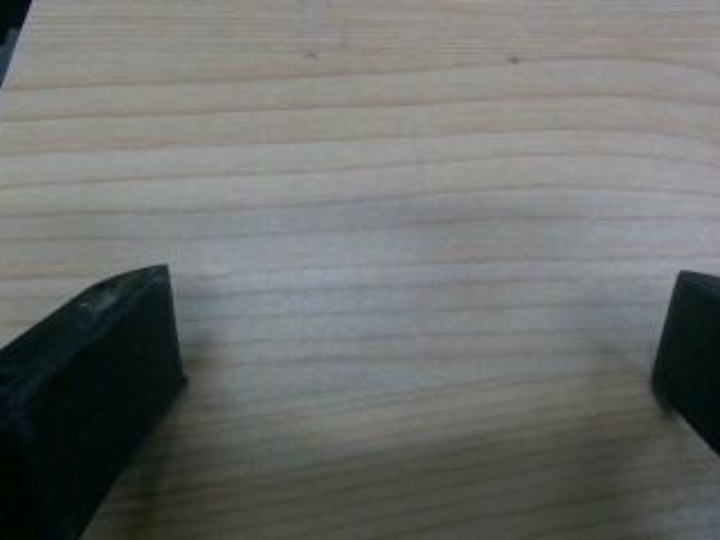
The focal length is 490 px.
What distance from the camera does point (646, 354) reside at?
97mm

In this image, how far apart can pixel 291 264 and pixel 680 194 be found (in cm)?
9.2

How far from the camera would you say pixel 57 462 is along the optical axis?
0.188ft

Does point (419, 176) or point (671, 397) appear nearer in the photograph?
point (671, 397)

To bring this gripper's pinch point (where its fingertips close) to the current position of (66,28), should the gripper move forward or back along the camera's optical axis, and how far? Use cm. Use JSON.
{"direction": "forward", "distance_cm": 2.4}

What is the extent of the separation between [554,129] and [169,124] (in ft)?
0.315

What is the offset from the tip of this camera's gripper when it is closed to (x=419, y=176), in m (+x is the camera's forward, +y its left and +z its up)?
(0.002, -0.002, 0.030)

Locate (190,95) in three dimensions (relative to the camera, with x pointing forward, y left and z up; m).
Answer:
(0.127, 0.044, 0.045)

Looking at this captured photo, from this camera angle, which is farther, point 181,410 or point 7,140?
point 7,140

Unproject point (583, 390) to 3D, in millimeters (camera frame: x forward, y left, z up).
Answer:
(94, -44, -23)

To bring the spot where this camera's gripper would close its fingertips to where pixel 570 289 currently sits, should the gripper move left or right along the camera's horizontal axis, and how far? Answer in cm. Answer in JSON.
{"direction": "right", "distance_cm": 3.3}

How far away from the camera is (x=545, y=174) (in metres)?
0.115

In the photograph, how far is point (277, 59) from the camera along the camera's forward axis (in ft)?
0.432

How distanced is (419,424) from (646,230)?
0.068 m

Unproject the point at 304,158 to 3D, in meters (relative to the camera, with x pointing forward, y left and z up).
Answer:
(0.118, 0.013, 0.027)

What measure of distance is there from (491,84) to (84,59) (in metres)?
0.109

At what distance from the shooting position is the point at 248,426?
0.303 feet

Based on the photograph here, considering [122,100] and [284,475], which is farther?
[122,100]

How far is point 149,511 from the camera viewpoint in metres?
0.087

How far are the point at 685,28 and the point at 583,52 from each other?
0.107 ft

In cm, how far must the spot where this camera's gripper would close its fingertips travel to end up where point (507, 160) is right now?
4.1

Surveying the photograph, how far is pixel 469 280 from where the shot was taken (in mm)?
104

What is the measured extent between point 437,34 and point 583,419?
10.6 cm

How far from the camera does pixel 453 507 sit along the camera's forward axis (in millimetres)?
86

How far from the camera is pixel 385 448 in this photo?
0.090 meters
